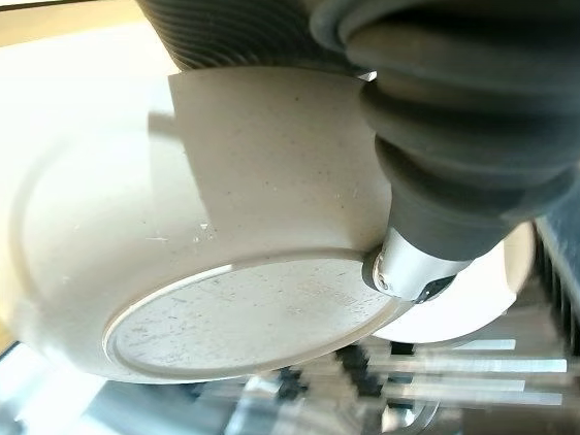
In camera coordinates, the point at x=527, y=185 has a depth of seven centimetres.
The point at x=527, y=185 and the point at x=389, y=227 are four centimetres apart.
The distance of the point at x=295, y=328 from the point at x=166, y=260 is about ten centimetres.
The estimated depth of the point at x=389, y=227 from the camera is ten centimetres.
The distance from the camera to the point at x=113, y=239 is nine centimetres.
